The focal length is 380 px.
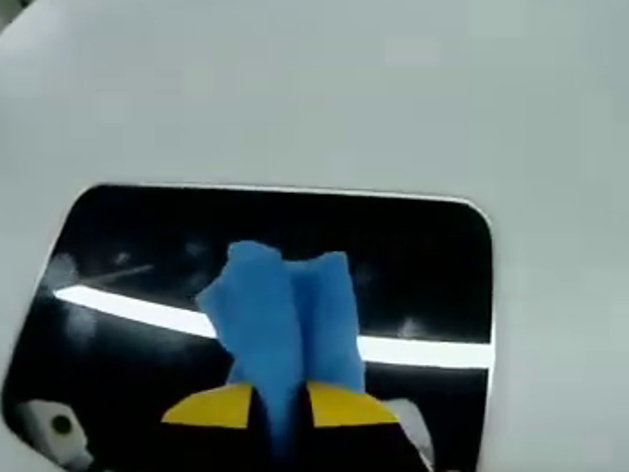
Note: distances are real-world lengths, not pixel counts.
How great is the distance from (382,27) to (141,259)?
22.1 cm

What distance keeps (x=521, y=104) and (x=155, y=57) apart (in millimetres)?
279

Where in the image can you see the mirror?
[116,262]

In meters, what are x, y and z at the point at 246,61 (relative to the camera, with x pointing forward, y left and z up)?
(0.241, 0.045, 0.123)

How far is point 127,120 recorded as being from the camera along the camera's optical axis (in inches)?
9.24

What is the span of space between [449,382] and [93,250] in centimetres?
18.4

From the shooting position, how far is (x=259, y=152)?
197 mm

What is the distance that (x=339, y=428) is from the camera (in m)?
0.08

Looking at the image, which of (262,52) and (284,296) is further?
(262,52)

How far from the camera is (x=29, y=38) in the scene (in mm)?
423

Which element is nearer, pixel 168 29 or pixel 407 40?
pixel 407 40

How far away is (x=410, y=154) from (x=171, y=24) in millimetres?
271

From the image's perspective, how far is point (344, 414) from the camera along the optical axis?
3.54 inches

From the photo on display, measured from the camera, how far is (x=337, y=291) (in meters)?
0.12

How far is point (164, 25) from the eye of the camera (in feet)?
0.99

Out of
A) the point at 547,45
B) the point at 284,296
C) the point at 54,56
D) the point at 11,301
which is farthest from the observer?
the point at 54,56

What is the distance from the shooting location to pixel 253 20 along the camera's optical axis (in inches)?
10.68

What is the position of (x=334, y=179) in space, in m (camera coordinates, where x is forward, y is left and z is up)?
(0.181, -0.010, 0.028)

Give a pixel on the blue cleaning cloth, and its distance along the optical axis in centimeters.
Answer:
(275, 316), 11.0 centimeters
